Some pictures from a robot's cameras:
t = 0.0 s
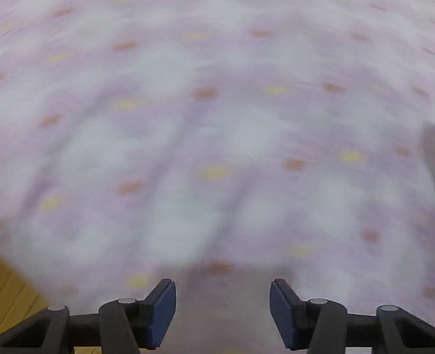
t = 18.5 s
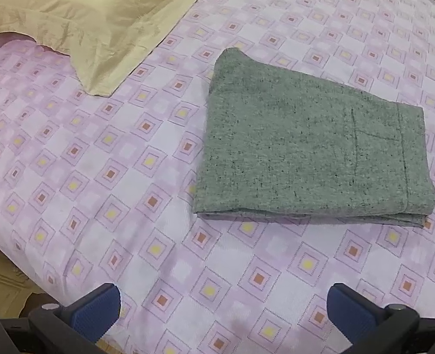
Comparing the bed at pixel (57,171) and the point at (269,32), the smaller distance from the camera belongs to the bed at pixel (57,171).
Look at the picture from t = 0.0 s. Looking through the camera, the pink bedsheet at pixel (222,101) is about 22.9cm away.
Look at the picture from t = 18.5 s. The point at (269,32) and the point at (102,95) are 28.6cm apart.
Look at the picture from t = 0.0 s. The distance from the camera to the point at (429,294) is 20.7cm.
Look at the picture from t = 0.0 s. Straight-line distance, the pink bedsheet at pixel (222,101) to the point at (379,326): 18.4cm.
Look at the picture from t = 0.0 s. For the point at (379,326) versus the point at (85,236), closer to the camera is the point at (379,326).
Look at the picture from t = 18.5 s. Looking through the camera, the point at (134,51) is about 50.2cm away.
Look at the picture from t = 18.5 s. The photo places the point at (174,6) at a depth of 55.5cm.
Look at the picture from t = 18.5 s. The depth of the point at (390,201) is 29.8cm.
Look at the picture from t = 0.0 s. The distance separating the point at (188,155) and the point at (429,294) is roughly 21.8cm.
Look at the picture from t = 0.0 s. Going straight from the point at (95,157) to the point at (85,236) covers 5.1cm.
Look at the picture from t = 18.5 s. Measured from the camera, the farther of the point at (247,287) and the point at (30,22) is the point at (30,22).
